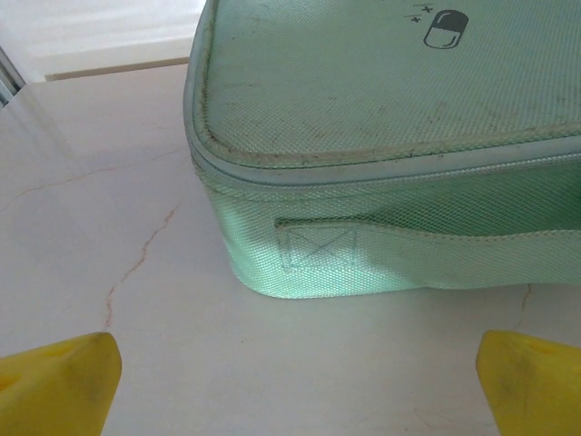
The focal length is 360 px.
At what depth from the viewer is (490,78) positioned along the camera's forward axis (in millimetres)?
146

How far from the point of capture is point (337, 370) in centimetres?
16.0

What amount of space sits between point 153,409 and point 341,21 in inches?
8.61

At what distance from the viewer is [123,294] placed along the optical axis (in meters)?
0.198

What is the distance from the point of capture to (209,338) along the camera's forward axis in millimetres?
176

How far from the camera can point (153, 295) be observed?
0.643 feet

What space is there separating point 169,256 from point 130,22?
0.301 metres

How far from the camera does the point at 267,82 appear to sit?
163 millimetres

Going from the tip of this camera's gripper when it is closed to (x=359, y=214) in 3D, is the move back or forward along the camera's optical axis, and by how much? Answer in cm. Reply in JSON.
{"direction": "forward", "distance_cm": 3.9}

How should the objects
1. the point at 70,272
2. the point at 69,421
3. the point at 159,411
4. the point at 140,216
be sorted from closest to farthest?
the point at 69,421
the point at 159,411
the point at 70,272
the point at 140,216

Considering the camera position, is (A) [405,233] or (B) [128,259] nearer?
(A) [405,233]

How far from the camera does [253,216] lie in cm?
13.7

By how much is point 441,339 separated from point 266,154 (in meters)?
0.117

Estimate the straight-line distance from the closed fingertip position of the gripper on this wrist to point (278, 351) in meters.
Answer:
0.081

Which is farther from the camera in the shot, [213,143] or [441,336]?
[441,336]

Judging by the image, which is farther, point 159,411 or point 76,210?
point 76,210

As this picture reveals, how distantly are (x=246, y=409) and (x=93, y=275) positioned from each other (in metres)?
0.122

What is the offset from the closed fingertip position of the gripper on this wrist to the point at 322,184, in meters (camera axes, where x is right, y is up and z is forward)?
(0.009, 0.046, 0.030)

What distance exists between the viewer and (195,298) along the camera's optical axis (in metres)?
0.192

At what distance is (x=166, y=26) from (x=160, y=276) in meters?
0.305

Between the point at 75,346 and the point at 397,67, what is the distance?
0.159 m

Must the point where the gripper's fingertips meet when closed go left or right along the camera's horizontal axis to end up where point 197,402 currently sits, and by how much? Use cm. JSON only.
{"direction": "left", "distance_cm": 4.3}

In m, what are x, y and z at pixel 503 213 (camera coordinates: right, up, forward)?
(0.080, 0.002, 0.133)

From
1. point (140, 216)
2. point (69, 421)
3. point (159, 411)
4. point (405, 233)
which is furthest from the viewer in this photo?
point (140, 216)

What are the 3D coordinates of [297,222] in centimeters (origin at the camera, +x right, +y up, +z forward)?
(0.2, -0.2, 13.6)

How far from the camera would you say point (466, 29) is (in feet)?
0.580

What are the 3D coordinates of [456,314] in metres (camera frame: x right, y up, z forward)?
(0.080, -0.047, 0.171)
